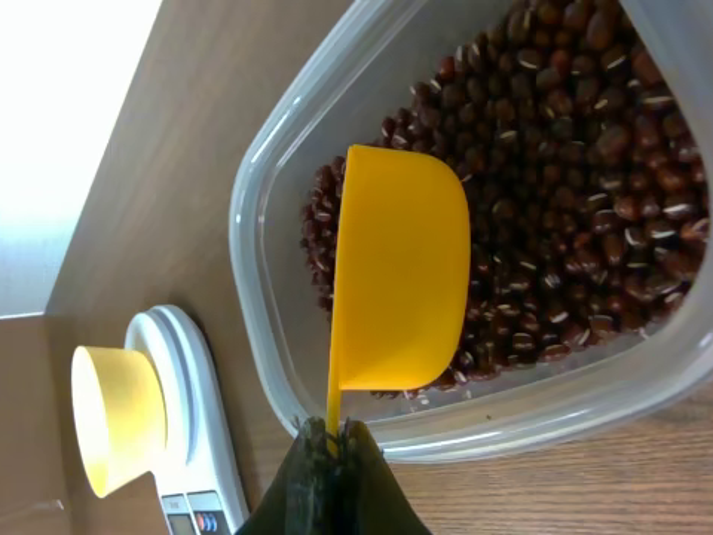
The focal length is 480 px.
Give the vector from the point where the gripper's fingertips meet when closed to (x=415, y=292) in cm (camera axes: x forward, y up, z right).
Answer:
(0.8, 2.9, 1.5)

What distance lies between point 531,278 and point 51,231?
2.718 ft

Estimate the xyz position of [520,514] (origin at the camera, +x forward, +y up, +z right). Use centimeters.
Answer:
(18.8, -9.6, 6.3)

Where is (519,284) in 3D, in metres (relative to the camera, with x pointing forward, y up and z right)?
(0.141, -0.005, 0.047)

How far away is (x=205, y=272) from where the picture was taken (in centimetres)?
39.3

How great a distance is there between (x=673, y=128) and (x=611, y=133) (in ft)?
0.044

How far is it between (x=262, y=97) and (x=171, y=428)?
25.6 centimetres

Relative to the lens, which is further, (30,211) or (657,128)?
(30,211)

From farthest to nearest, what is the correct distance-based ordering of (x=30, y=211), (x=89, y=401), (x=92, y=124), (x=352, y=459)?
(x=30, y=211)
(x=92, y=124)
(x=89, y=401)
(x=352, y=459)

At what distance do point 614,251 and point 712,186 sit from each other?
4.4 centimetres

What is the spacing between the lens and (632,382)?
0.088m

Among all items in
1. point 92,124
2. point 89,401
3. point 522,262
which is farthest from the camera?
point 92,124

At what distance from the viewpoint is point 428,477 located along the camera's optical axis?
22.2cm

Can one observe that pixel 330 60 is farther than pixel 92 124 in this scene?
No

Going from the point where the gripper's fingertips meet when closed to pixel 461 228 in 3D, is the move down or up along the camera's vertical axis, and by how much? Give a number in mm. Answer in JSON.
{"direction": "up", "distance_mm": 44}

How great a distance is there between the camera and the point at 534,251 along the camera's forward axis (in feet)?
0.457

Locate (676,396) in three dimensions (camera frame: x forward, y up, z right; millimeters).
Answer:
(86, -23, 56)

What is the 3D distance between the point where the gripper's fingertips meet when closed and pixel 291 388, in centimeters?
8.7

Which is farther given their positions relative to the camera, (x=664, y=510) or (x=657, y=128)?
(x=664, y=510)

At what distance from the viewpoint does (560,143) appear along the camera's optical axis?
0.126m

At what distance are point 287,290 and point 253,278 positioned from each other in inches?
0.56

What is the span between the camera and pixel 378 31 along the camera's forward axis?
5.28 inches

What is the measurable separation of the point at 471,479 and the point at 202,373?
23.6 cm

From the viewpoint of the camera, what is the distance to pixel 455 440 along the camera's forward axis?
11.5cm

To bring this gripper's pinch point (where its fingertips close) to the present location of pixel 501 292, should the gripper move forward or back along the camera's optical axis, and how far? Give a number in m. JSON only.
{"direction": "forward", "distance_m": 0.052}

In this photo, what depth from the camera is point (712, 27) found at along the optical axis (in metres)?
0.077

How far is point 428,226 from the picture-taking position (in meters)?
0.106
